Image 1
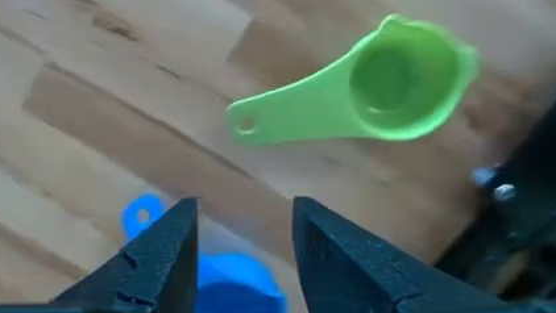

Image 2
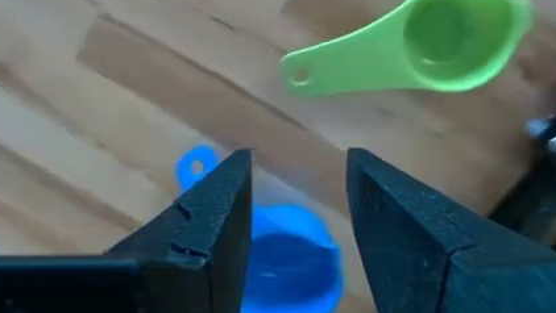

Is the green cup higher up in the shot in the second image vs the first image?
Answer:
yes
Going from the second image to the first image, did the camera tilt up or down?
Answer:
up
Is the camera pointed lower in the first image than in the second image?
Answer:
no
